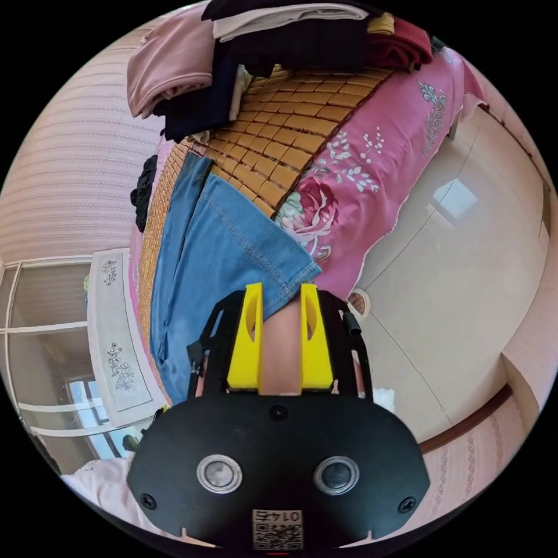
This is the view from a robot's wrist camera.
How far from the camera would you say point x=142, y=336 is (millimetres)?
1006

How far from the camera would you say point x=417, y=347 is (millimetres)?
438

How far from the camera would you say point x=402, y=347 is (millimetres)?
471

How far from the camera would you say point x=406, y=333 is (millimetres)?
464

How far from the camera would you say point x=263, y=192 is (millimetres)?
172

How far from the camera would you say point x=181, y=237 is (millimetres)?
305

